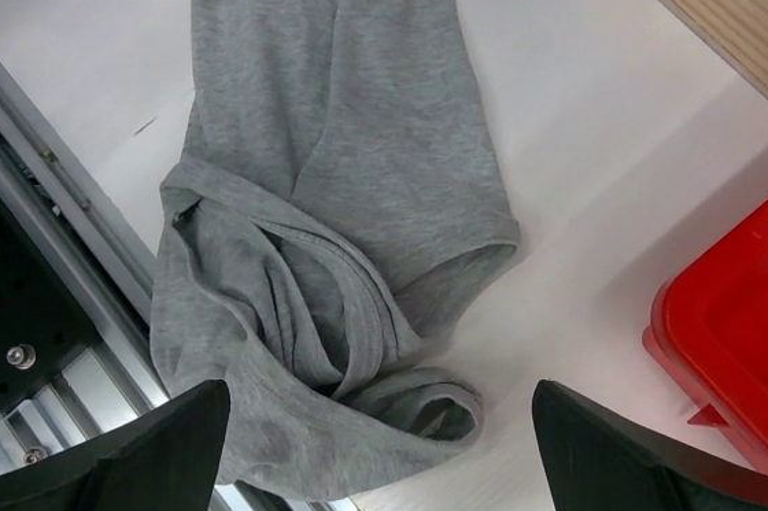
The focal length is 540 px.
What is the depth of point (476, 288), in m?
0.270
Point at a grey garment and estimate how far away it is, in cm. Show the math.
Pixel: (335, 203)
Edge pixels: (164, 228), (510, 255)
Size in the image = sqrt((510 - 164)^2 + (255 - 228)^2) = 347 px
Real size: about 17.5 cm
Distance from the camera = focal length * real size / size in the image = 540 * 17.5 / 347 = 27.2 cm
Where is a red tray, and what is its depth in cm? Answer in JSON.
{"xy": [731, 332], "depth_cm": 24.9}
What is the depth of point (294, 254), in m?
0.261
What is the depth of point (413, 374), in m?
0.253
